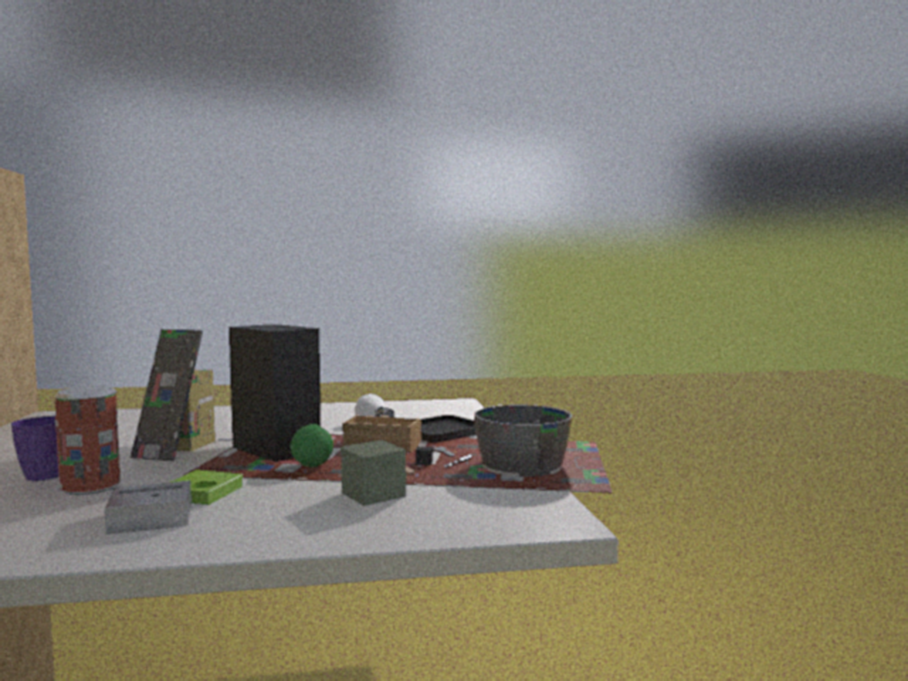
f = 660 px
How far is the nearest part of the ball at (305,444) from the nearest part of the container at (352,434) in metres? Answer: 0.069 m
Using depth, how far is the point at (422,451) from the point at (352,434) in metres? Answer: 0.138 m
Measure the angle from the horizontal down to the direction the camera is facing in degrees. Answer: 6°
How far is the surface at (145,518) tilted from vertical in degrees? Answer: 0°
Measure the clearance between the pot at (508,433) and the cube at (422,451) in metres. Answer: 0.063 m
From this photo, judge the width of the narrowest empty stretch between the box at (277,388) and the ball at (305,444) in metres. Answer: 0.024 m
